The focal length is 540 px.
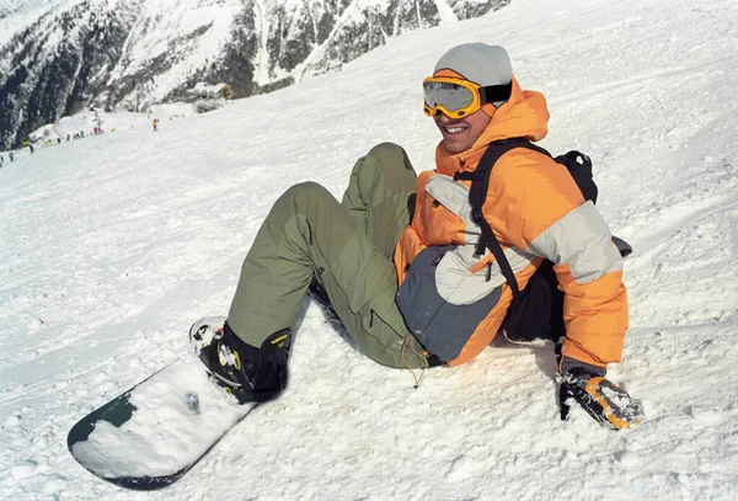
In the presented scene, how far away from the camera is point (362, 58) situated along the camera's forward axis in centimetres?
2206

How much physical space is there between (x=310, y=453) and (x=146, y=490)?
24.3 inches

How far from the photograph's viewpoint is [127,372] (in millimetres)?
2910

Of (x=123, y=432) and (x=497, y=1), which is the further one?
(x=497, y=1)

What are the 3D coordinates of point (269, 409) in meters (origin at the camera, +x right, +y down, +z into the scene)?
(-0.43, 0.69, 2.33)

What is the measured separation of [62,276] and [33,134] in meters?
75.2

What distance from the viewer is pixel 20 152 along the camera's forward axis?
23.6 m

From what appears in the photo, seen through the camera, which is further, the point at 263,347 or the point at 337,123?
the point at 337,123

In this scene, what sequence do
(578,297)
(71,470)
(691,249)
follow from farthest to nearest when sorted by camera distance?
(691,249)
(71,470)
(578,297)

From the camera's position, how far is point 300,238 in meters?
2.24

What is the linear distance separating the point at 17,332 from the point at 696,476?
4.28 m

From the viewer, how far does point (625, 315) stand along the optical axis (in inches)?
70.3

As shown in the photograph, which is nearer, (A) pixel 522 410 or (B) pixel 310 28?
(A) pixel 522 410

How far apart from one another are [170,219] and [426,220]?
4.76 meters

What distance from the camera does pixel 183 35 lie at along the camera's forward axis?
7856 cm

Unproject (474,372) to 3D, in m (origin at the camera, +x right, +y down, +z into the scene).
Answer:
(0.45, 0.52, 2.28)

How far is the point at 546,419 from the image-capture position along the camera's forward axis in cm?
188

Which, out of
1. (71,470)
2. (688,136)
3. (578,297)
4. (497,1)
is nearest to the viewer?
(578,297)

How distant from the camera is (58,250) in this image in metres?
6.11

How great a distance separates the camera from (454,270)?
2.03m

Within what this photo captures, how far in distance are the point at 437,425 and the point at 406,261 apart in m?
0.68

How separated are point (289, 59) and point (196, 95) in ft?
50.6

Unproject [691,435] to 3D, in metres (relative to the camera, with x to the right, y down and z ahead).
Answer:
(0.98, 0.56, 1.62)
